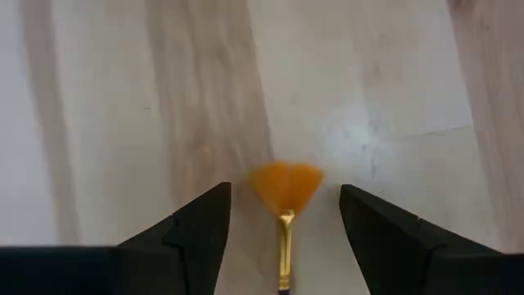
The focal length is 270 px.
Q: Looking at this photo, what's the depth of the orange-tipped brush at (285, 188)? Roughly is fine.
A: 107 millimeters
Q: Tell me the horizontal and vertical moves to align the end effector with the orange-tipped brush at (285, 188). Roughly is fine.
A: 1 millimeter left; 3 millimeters up
